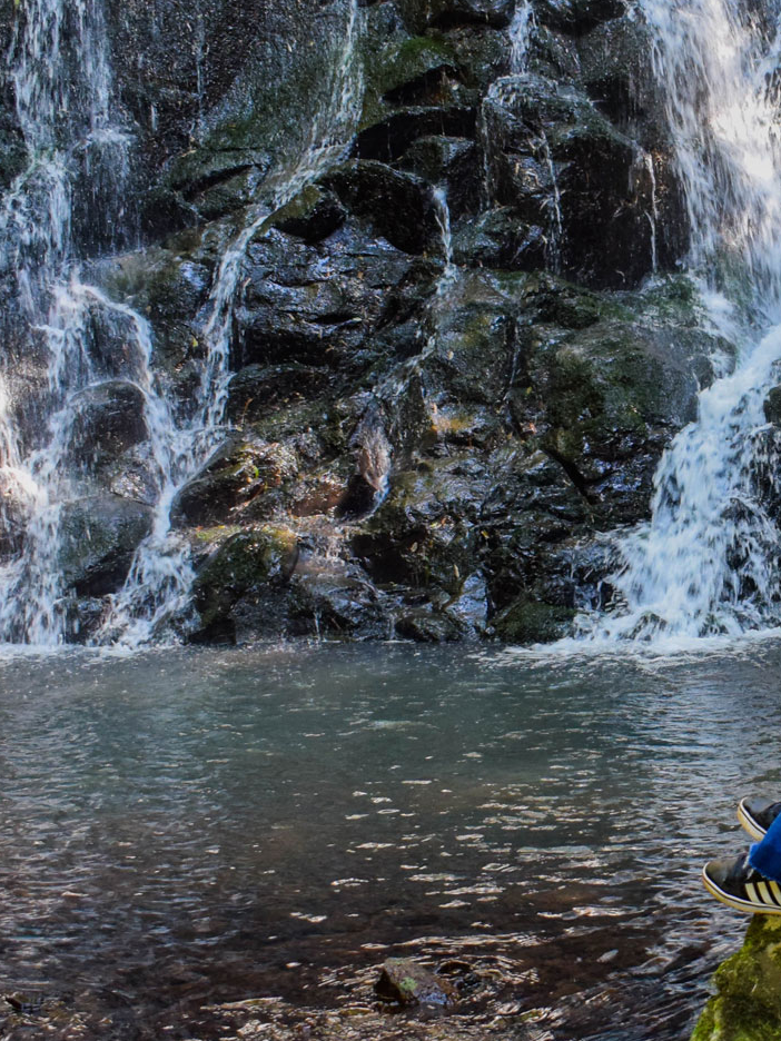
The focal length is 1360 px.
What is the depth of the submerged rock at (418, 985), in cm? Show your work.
Edges: (373, 986), (454, 989)
Actual size ≈ 22.0 cm
Size in the image = √((454 − 373)² + (989 − 986)²) = 81 px
Distance from the camera = focal length × actual size ÷ size in the image = 1360 × 22.0 ÷ 81 = 369.4 cm
